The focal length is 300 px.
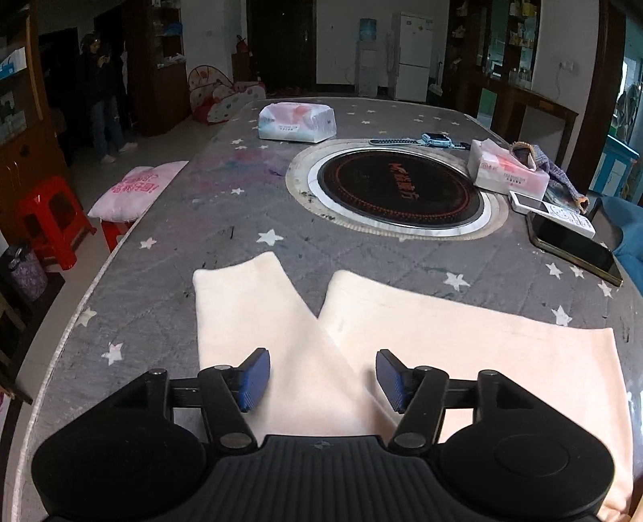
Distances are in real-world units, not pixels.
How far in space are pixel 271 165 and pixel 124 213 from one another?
55.0 centimetres

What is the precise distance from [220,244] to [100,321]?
0.142 meters

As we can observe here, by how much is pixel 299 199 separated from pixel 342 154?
0.164 metres

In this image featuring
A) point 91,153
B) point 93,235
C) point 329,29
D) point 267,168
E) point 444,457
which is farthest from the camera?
point 329,29

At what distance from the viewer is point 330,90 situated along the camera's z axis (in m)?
3.971

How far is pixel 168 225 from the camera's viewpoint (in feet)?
1.027

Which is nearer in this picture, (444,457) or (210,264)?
(444,457)

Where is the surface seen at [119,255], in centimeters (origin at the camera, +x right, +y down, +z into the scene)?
(-22.8, -3.1, 27.8)

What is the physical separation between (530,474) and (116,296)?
0.309 meters

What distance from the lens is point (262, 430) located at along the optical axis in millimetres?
154

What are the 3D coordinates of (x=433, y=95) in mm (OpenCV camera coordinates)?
(1695, -2896, 3725)

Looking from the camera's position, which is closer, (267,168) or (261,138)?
(267,168)

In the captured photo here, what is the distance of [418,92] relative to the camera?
11.754ft

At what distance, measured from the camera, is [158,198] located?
0.364 m

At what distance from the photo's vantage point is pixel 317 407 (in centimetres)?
16.5

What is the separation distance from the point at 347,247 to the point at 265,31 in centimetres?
476.1

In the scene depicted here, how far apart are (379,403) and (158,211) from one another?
34.0cm

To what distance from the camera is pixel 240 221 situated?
1.030 ft

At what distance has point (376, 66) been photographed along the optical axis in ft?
11.844

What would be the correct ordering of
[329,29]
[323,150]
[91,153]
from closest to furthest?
1. [323,150]
2. [91,153]
3. [329,29]

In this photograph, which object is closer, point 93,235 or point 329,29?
point 93,235

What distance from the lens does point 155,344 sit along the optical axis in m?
0.201

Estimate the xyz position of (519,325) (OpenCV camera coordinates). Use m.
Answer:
(0.164, 0.035, 0.209)
